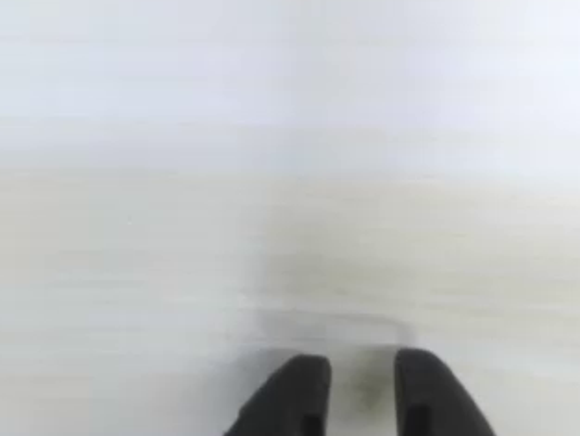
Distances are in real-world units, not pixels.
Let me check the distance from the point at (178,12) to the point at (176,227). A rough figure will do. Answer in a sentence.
It's about 4 cm.

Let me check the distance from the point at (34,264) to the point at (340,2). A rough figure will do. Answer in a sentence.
It's about 7 cm.

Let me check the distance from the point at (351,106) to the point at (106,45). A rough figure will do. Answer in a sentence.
It's about 4 cm.

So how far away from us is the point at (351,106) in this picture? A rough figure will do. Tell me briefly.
Roughly 11 cm from the viewpoint.

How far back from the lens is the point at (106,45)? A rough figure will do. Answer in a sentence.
The point at (106,45) sits about 11 cm away.

